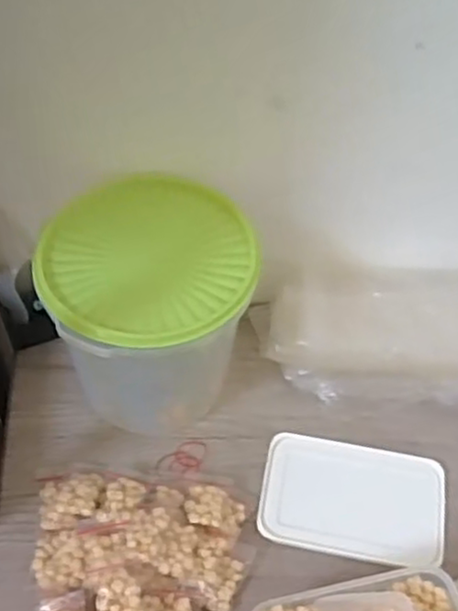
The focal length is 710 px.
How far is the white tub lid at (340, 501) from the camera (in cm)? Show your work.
Opposite edges: (261, 485), (446, 519)
Actual size ≈ 19.9 cm
Size in the image = sqrt((446 - 261)^2 + (519 - 485)^2) = 188 px
Depth = focal length * actual size / size in the image = 710 * 19.9 / 188 = 75.2 cm
